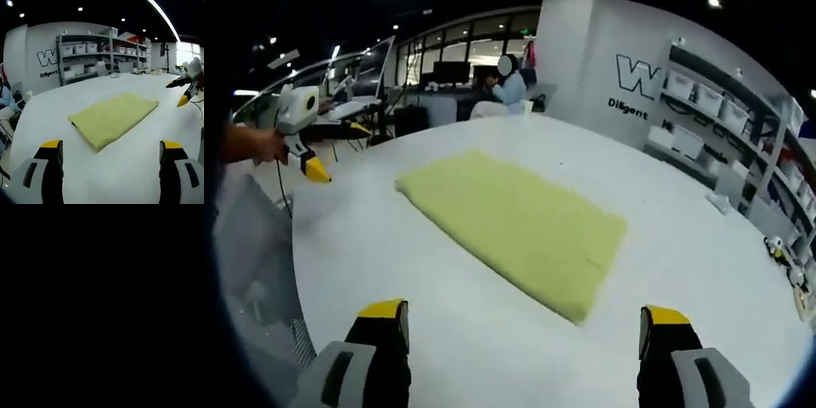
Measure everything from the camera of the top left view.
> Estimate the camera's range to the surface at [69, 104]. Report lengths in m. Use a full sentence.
In camera coordinates, the surface at [69, 104] has a depth of 0.481 metres.
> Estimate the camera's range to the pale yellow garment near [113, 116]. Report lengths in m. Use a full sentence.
In camera coordinates, the pale yellow garment near [113, 116] has a depth of 0.333 metres.
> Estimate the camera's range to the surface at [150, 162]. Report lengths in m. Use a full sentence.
In camera coordinates, the surface at [150, 162] has a depth of 0.145 metres.
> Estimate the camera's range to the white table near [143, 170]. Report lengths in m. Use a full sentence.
In camera coordinates, the white table near [143, 170] has a depth of 0.134 metres.
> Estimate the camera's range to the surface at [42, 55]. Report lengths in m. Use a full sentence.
In camera coordinates, the surface at [42, 55] has a depth of 1.871 metres.
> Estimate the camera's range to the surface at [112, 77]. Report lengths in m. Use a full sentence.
In camera coordinates, the surface at [112, 77] has a depth of 1.125 metres.
